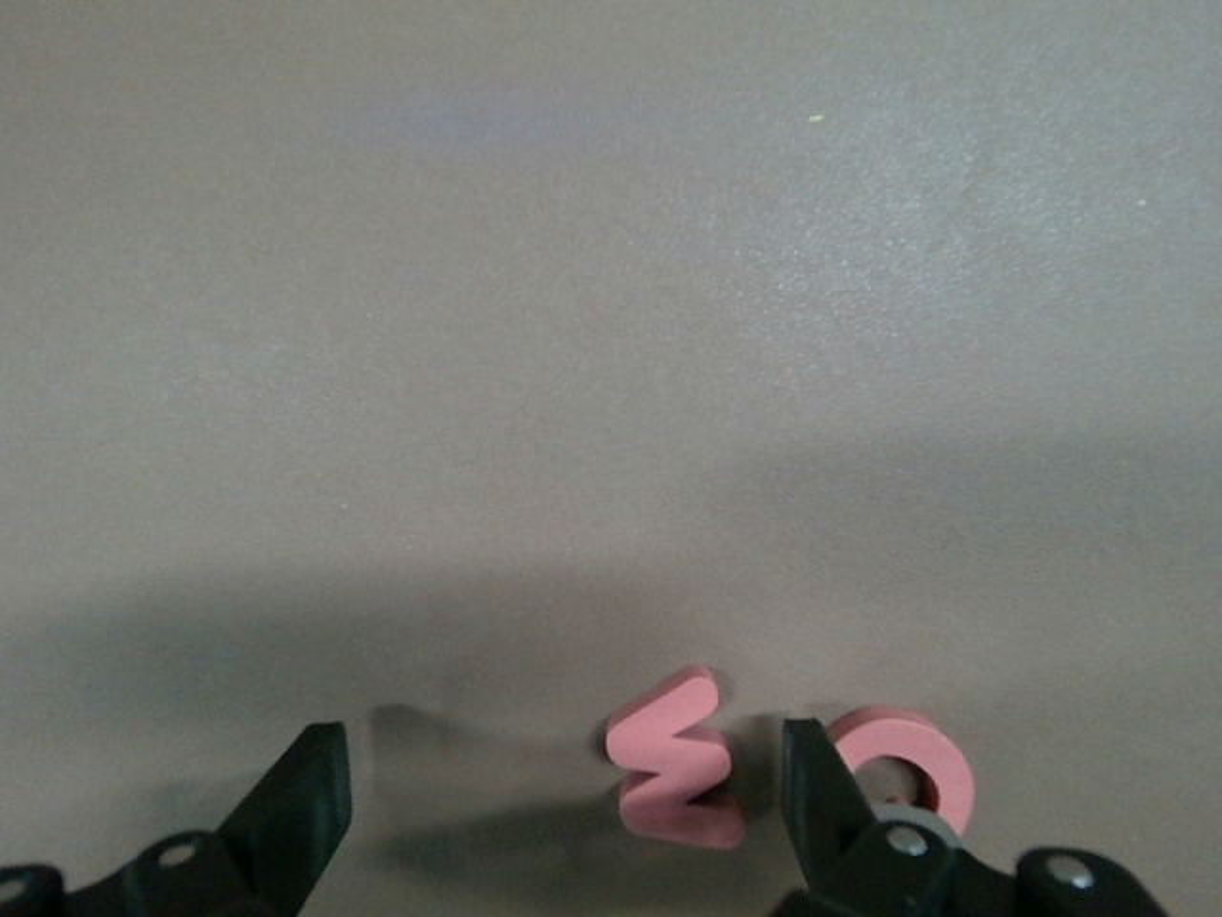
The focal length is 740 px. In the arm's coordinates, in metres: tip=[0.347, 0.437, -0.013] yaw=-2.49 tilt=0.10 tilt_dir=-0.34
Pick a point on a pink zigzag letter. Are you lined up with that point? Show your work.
Pink zigzag letter: pixel (673, 759)
Spot straight below the gripper: (566, 730)
Offset right in the image ≈ 0.023 m
Offset up in the image ≈ -0.001 m
Image right, in the arm's axes = (cos(yaw), sin(yaw)) = (cos(-2.49), sin(-2.49)) = (-0.795, -0.606)
Image up, in the arm's axes = (-sin(yaw), cos(yaw)) = (0.606, -0.795)
Move = offset right · image right + offset up · image up = 0.023 · (-0.795, -0.606) + (-0.001) · (0.606, -0.795) = (-0.019, -0.013) m
New position = tip + move = (0.347, 0.437) + (-0.019, -0.013) = (0.328, 0.424) m
Distance to move = √((-0.019)² + (-0.013)²) = 0.023 m
Lined up (within 0.02 m)? 0.023 ≥ 0.02, so no
